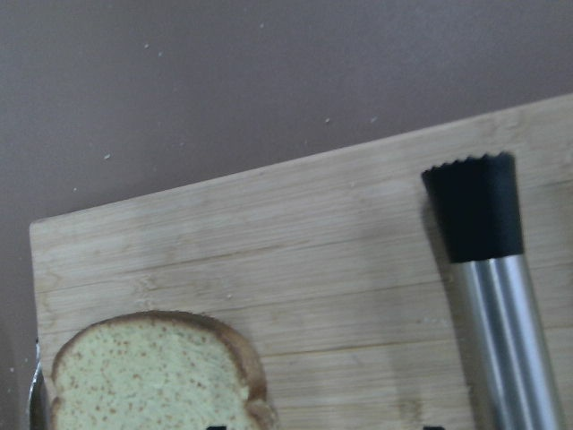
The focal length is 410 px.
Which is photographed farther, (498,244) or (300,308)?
(300,308)

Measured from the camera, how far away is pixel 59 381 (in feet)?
0.637

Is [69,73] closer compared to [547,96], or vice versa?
[547,96]

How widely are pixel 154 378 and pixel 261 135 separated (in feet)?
0.409

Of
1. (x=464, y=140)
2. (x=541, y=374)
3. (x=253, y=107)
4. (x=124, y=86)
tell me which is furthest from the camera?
(x=124, y=86)

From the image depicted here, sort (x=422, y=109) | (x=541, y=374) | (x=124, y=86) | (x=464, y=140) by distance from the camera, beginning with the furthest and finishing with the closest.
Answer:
(x=124, y=86)
(x=422, y=109)
(x=464, y=140)
(x=541, y=374)

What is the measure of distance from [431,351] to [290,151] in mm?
111

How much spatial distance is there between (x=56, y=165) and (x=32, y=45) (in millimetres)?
85

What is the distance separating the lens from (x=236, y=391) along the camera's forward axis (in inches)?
6.62

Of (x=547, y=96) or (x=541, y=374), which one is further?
(x=547, y=96)

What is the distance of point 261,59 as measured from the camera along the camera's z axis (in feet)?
0.713

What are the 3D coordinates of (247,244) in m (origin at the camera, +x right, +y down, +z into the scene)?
(-0.019, 0.014, 0.192)

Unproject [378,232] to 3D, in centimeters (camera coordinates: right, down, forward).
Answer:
(3.8, 0.8, 17.5)

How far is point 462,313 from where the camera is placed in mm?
162

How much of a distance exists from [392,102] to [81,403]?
200 millimetres

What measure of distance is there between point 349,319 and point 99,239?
13.5 centimetres

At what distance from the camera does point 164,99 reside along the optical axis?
0.233 m

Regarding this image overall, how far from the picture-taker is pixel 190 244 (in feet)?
0.659

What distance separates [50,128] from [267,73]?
0.472 feet

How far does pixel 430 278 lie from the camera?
0.167 m

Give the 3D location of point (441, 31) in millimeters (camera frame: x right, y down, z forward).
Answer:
(71, -84, 190)

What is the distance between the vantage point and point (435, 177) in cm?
15.0

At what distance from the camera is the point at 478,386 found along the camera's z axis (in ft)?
0.485
